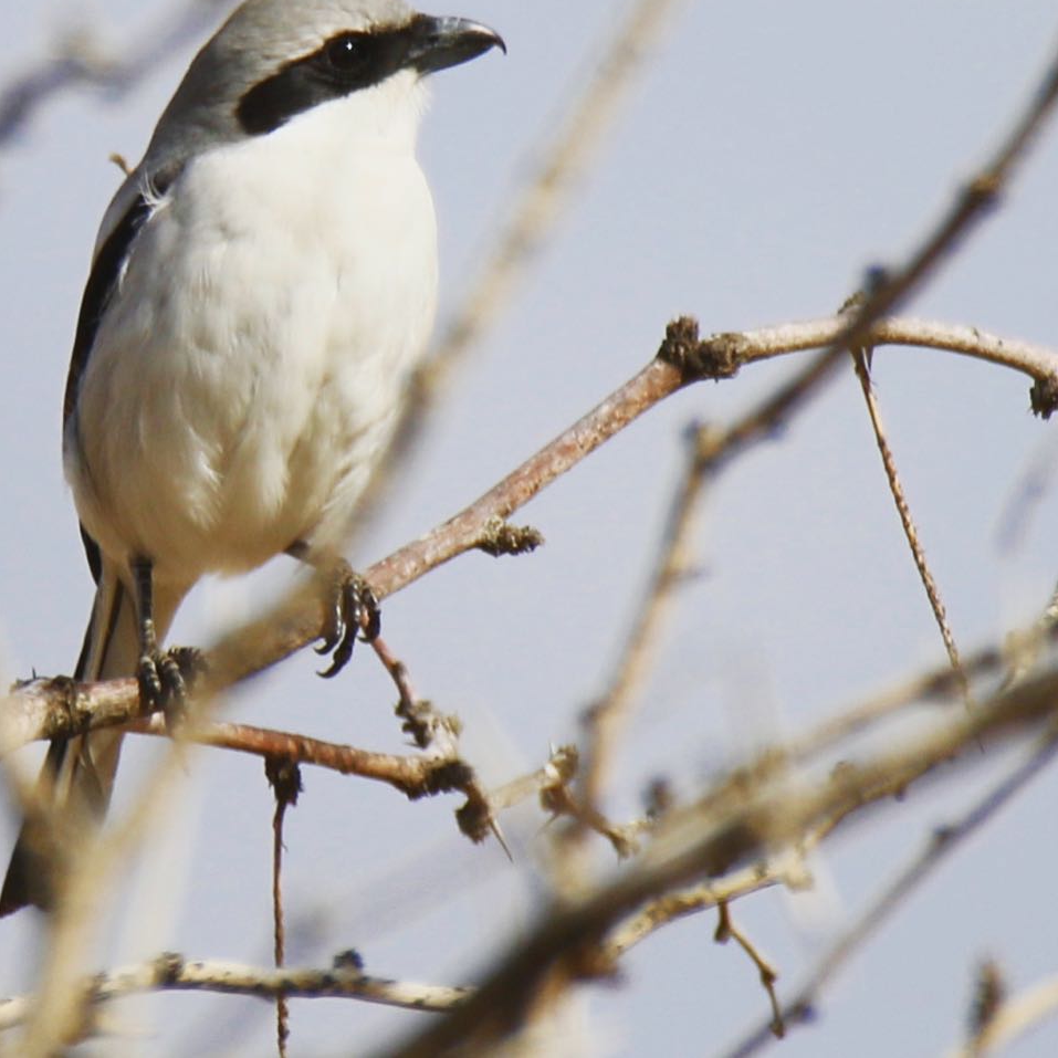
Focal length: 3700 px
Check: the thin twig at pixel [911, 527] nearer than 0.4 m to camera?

No.

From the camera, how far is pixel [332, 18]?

The depth is 92.7 cm.

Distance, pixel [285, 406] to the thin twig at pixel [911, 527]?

Looks like 20.7 cm.

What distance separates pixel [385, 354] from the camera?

Looks like 85.6 cm.

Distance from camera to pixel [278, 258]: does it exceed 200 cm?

No.

